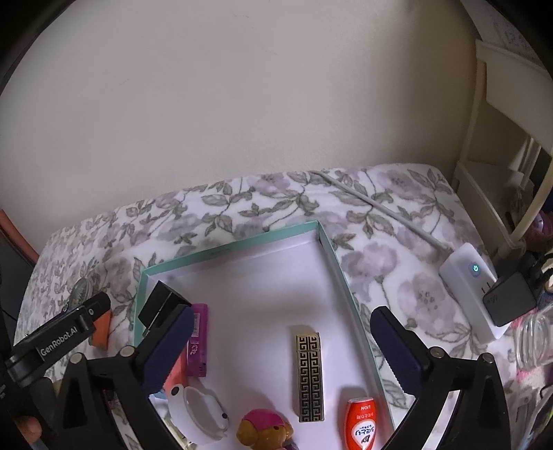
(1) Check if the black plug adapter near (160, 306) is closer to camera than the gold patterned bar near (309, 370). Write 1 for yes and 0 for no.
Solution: 0
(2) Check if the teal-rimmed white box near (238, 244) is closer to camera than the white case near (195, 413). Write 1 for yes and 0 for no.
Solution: 0
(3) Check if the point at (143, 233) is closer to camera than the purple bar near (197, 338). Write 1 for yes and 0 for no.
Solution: 0
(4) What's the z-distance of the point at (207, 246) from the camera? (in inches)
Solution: 10.7 in
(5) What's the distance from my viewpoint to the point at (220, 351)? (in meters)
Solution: 0.186 m
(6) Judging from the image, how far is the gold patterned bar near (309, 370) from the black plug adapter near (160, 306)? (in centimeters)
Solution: 15.4 cm
